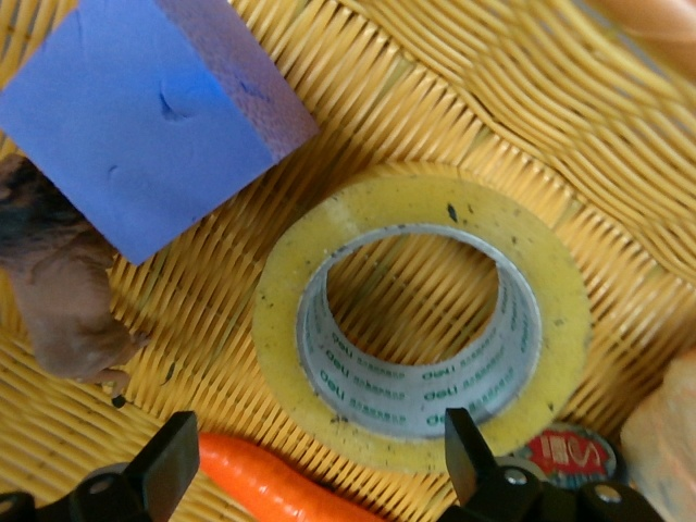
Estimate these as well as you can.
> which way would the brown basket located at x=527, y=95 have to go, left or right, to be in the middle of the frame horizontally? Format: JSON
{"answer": "left"}
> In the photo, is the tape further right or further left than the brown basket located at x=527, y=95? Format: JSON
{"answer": "left"}
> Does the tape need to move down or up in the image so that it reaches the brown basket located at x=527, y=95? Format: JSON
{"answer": "up"}
